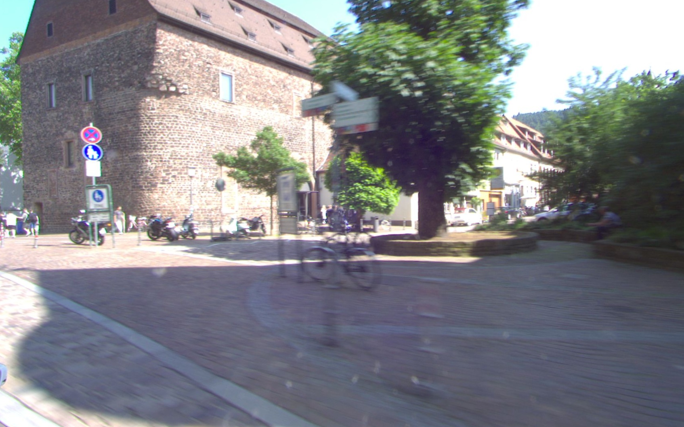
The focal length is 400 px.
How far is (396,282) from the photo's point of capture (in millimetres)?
7542

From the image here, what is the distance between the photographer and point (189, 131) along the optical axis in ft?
95.3

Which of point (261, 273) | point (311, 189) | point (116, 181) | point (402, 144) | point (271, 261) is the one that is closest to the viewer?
point (261, 273)

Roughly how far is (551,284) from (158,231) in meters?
16.8

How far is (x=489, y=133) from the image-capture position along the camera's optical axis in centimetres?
1302

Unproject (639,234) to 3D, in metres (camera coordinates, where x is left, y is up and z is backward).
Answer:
(-8.18, -0.57, -10.54)

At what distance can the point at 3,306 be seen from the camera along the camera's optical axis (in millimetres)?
6359

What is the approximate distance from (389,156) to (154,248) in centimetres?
891

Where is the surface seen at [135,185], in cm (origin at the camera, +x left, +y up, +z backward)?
(1453, 188, -2864)

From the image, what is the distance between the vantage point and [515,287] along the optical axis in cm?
667

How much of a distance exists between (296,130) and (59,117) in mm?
18995

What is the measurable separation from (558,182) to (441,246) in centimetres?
984

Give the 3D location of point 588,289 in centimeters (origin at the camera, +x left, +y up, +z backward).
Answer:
(-403, -119, -630)

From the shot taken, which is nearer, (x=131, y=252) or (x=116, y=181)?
(x=131, y=252)

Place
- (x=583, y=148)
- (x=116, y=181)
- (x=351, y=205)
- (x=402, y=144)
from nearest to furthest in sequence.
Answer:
(x=402, y=144) → (x=583, y=148) → (x=351, y=205) → (x=116, y=181)

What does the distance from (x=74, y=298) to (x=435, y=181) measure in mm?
9870

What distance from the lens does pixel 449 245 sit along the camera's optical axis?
10737 mm

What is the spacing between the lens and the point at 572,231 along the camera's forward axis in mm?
13874

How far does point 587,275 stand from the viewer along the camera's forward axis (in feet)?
24.2

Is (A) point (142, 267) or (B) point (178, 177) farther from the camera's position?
(B) point (178, 177)

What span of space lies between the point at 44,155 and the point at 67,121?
407 cm

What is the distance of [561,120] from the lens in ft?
59.1

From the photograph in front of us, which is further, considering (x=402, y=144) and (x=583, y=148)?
(x=583, y=148)
